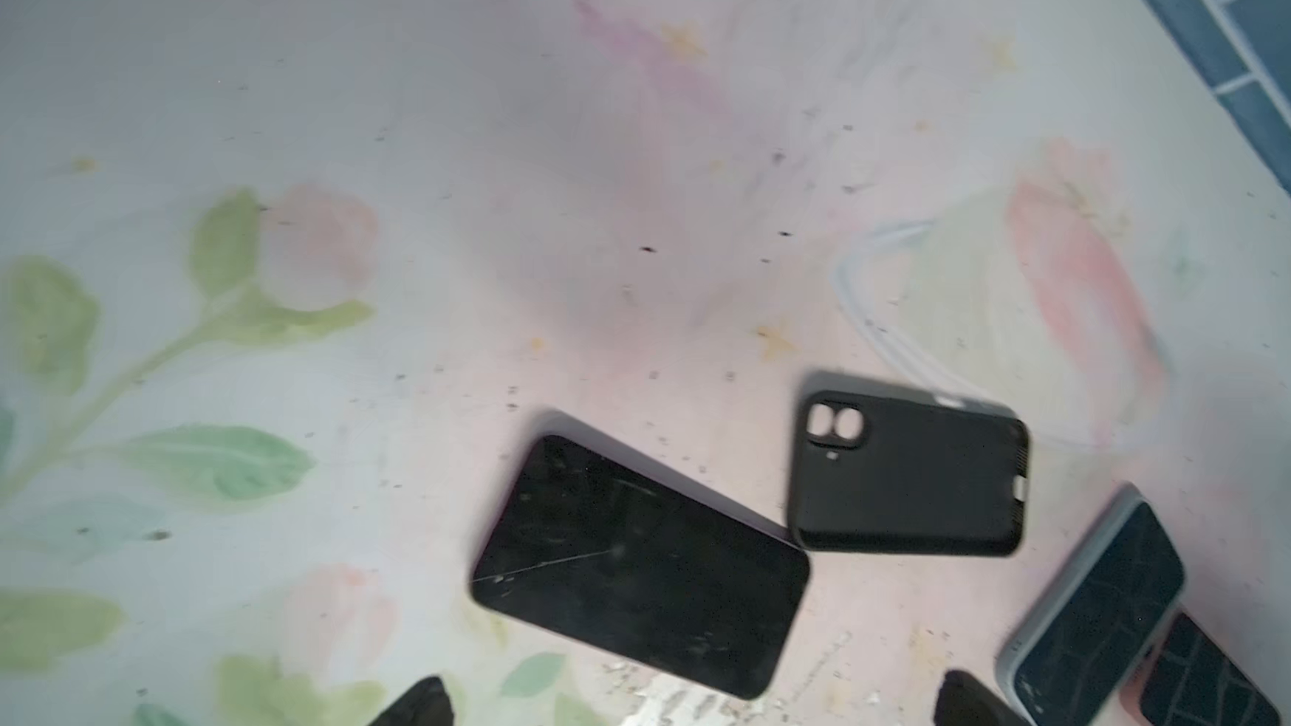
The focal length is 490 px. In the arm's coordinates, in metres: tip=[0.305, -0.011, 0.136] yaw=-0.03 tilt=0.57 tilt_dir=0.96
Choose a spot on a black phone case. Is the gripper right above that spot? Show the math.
Black phone case: at (908, 488)
Spot straight below the gripper: (589, 540)
Gap right in the image ~ 0.169 m
Gap up in the image ~ 0.011 m
Image right, in the arm's axes = (cos(yaw), sin(yaw)) = (cos(-0.03), sin(-0.03)) = (1.000, -0.030)
Image up, in the arm's axes = (-sin(yaw), cos(yaw)) = (0.030, 1.000)
Move = gap right * image right + gap up * image up = 0.169 * (1.000, -0.030) + 0.011 * (0.030, 1.000) = (0.169, 0.006) m
Goal = tip + move = (0.305, -0.011) + (0.169, 0.006) = (0.474, -0.005) m
Distance to move = sqrt(0.169**2 + 0.006**2) = 0.169 m
Lined up (within 0.02 m)? 0.169 >= 0.02, so no
